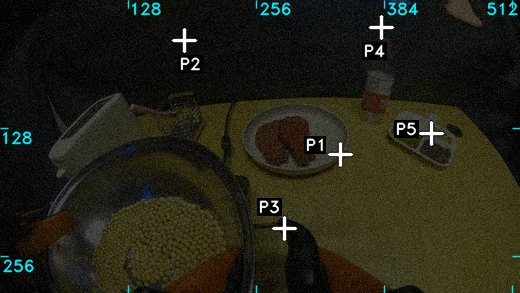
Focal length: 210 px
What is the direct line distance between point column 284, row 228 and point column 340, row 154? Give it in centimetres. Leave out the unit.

24.8

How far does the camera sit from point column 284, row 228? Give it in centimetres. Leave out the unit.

11.9

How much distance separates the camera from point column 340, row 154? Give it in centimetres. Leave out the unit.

32.9

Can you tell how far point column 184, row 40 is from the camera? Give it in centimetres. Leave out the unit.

43.0

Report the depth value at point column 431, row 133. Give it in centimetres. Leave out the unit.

34.2

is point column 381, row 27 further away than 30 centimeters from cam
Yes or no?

yes

